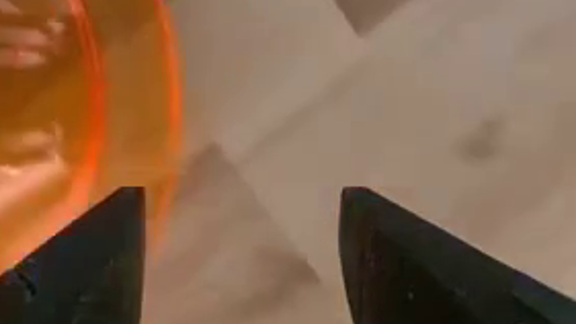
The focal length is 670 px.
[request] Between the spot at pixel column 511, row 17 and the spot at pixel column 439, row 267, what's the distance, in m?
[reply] 0.104m
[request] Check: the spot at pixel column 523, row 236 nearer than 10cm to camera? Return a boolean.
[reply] false
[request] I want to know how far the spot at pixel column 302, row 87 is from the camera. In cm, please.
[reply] 16.3cm
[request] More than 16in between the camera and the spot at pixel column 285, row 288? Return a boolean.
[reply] false
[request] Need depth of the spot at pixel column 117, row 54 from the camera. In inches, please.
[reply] 6.0in
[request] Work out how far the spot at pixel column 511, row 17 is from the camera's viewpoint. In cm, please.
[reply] 16.6cm
